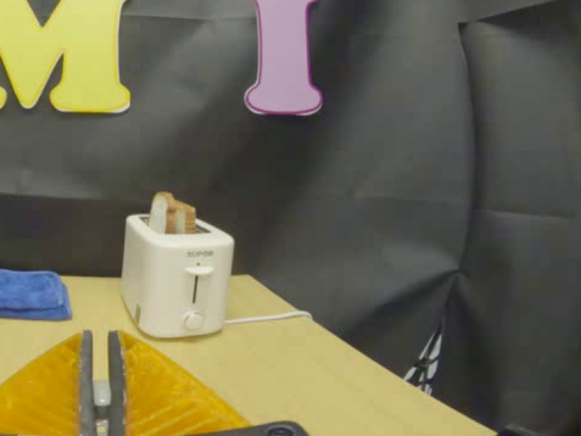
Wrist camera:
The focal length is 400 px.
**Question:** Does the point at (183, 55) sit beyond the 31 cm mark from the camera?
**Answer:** yep

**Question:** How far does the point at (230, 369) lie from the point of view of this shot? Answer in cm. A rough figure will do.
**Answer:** 45 cm

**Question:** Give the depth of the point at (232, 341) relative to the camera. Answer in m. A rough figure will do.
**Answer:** 0.52 m

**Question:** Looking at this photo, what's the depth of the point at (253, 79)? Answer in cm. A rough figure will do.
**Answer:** 65 cm

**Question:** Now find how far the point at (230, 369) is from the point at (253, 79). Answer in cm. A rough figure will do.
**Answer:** 52 cm

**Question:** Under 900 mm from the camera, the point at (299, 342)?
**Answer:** yep

